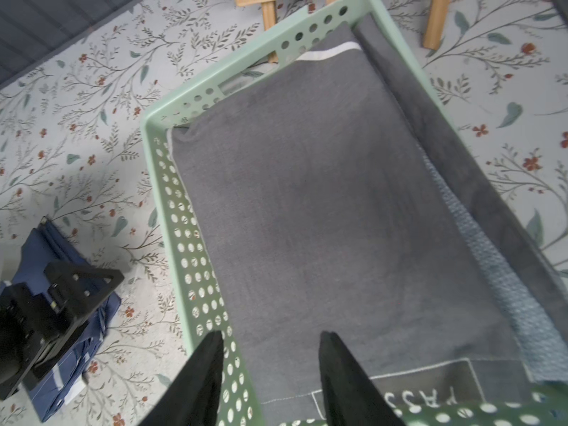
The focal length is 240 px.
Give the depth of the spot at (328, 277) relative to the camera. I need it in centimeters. 19.5
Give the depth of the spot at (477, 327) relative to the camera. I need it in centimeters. 14.7
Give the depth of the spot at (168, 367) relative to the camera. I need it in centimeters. 29.3
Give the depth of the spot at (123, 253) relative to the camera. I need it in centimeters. 33.7
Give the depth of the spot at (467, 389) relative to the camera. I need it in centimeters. 14.3
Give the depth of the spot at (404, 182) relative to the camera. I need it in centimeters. 18.0
